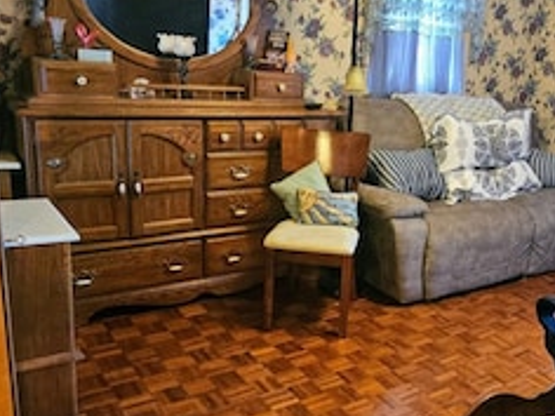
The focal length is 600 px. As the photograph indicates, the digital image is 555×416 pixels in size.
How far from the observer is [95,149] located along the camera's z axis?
266 cm

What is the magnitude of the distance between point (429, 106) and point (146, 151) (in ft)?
5.78

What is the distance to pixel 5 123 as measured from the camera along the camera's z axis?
291 cm

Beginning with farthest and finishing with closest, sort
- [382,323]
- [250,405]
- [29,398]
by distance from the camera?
[382,323] > [250,405] > [29,398]

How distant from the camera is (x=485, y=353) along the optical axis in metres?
2.49

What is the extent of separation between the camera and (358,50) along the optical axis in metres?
3.60

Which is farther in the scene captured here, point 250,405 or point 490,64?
point 490,64

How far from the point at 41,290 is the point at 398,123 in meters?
2.33

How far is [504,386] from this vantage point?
7.35 feet

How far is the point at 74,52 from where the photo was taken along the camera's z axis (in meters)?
2.78

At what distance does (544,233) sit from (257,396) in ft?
6.47

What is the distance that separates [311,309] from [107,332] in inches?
35.7

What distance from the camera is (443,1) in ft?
12.2

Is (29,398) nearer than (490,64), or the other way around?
(29,398)

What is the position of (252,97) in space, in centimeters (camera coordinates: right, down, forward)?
(-9, -54, 301)

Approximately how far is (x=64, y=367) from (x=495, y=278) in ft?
7.28

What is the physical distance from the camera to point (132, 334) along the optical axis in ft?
8.93

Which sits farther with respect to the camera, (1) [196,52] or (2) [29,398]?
(1) [196,52]

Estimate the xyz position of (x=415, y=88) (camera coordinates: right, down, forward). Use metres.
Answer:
(0.92, -0.78, 3.81)

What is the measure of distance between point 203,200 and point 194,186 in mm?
83

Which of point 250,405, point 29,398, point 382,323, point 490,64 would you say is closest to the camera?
point 29,398

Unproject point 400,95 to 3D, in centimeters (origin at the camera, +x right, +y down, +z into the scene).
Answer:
(79, -70, 366)

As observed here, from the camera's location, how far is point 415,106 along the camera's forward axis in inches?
141
